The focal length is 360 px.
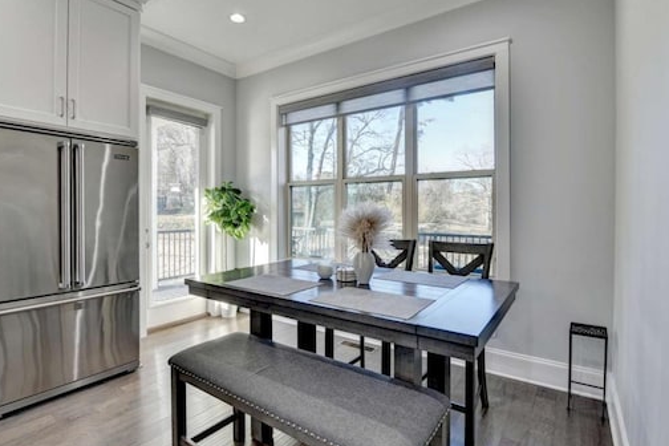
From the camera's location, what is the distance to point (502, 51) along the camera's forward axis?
2.75 metres

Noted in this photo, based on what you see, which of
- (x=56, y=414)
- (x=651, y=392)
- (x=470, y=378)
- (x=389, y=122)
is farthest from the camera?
(x=389, y=122)

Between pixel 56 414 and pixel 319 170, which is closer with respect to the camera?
pixel 56 414

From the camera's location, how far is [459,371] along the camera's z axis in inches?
118

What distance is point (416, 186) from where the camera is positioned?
335cm

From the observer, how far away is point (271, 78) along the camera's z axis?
4.29 metres

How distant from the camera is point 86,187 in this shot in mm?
2700

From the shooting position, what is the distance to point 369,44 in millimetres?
3482

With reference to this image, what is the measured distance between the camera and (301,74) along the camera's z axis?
4.00 metres

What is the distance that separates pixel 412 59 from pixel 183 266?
3403 mm

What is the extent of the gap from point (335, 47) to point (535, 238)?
2678mm

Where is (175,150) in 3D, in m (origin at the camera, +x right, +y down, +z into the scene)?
(-1.83, -0.84, 4.17)

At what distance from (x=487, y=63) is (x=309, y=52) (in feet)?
6.36

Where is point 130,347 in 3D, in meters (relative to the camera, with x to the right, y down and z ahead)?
(-1.66, 1.01, 3.01)

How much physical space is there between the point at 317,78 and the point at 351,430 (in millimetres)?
3475

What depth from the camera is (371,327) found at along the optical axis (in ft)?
4.96

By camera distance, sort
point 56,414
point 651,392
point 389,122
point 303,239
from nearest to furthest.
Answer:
point 651,392 → point 56,414 → point 389,122 → point 303,239

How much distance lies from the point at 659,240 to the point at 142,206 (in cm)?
401

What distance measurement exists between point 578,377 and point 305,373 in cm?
214

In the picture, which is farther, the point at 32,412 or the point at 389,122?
the point at 389,122

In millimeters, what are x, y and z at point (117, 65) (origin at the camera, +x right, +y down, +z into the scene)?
(-1734, -1262, 2882)

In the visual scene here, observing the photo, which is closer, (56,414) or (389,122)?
(56,414)

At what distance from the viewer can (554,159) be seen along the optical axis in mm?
2598
